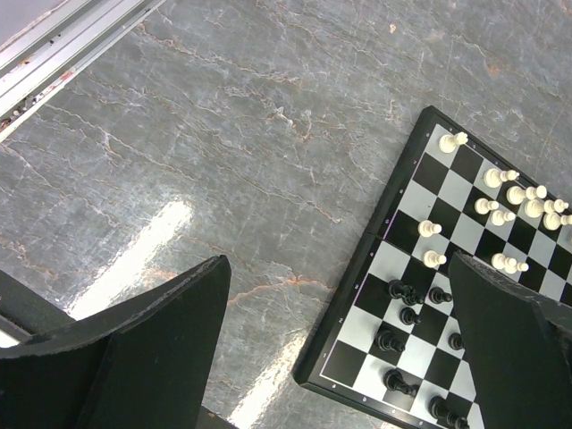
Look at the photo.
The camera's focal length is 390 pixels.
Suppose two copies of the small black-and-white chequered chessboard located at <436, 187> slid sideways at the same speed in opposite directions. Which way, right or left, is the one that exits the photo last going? left
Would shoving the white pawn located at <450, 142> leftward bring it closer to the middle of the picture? yes
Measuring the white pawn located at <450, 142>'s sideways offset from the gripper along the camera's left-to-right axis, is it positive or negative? positive
